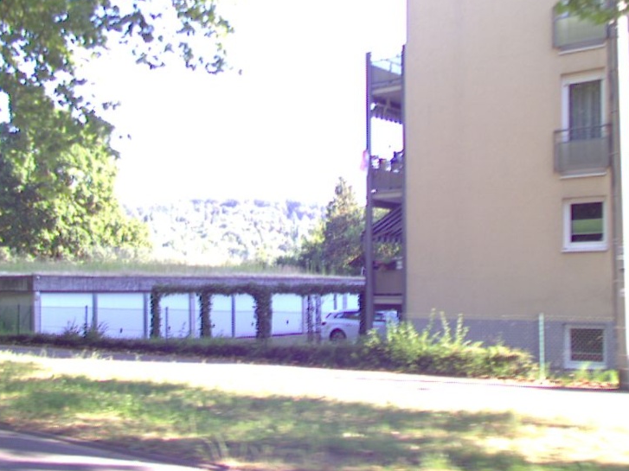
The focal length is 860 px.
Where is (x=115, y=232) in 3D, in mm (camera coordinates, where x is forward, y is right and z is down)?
(58130, -13615, -211)

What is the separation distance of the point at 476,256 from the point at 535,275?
1.54 m

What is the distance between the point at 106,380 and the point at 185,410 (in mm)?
3020

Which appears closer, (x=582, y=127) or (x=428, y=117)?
(x=582, y=127)

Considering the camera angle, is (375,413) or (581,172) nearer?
(375,413)

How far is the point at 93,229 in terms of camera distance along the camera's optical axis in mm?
56410

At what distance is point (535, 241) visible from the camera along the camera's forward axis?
1991cm

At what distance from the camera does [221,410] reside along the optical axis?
378 inches

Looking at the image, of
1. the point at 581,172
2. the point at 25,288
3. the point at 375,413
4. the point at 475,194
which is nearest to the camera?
the point at 375,413

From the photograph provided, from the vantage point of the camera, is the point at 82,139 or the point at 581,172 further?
the point at 581,172

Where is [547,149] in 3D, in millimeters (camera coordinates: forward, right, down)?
(19867, 5193, -1871)

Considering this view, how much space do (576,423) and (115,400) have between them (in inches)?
190

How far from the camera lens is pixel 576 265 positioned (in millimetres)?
19345

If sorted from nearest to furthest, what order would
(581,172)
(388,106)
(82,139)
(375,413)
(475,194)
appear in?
(375,413) < (82,139) < (581,172) < (475,194) < (388,106)

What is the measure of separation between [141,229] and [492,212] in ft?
134

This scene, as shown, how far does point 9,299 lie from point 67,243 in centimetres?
3157

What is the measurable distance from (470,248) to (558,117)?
11.6ft

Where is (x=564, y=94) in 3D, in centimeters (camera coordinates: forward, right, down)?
(1984, 555, -304)

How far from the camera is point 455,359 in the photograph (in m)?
15.4

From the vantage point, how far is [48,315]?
3191 cm

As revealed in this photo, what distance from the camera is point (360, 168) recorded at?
22510 millimetres

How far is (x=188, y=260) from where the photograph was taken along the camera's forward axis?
1739 inches

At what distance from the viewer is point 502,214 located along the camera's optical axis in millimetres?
20447
